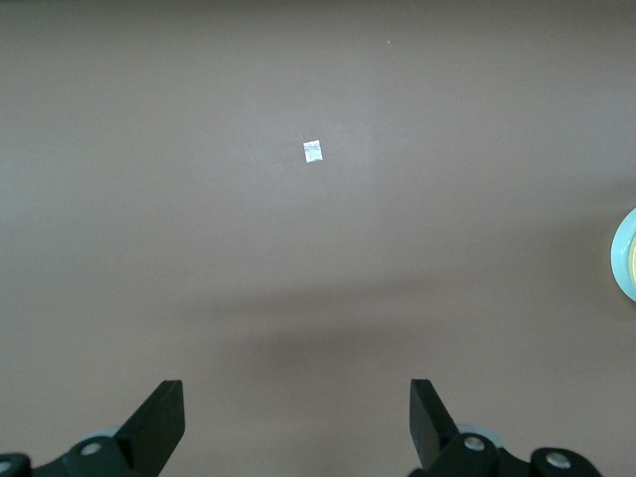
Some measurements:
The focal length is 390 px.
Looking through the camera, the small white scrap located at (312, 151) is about 57.8 centimeters away.
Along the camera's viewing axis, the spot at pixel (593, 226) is 59.6 centimeters out.
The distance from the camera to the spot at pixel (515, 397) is 61.8 centimeters.
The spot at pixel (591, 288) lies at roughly 60.5 centimeters from the camera.
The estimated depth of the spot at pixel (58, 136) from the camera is 57.0 centimeters.
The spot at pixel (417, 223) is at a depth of 59.0 centimeters.
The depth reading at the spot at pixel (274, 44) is 56.4 centimeters.
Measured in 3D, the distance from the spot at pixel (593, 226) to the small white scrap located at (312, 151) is 45.3 centimeters.
